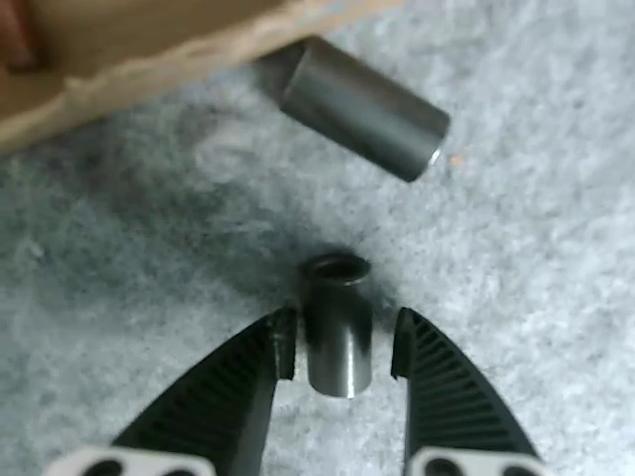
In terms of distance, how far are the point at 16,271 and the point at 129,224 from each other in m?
0.038

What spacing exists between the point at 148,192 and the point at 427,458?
90 millimetres

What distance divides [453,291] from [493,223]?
0.021 m

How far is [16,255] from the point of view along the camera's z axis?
12.5 centimetres

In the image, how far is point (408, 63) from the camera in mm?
103

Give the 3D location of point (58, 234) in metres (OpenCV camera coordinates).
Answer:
(-0.074, -0.001, 0.122)

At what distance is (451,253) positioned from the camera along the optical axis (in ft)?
0.389

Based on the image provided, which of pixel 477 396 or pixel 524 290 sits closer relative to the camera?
pixel 477 396

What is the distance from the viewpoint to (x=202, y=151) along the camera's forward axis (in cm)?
11.2

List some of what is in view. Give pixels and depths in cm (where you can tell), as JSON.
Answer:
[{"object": "standing sleeve", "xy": [336, 347], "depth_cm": 11.7}, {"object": "cardboard box", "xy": [149, 50]}]

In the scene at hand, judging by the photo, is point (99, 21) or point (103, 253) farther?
point (103, 253)

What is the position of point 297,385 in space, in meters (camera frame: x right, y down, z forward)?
(-0.010, 0.044, 0.135)

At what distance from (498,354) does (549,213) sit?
0.043 metres

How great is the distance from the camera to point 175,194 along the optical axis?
11.6 centimetres

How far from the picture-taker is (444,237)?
11.7cm

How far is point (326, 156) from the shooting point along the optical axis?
11.1cm

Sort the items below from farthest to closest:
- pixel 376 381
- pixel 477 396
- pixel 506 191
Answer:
pixel 376 381 → pixel 506 191 → pixel 477 396

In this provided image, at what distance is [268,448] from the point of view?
0.144 metres
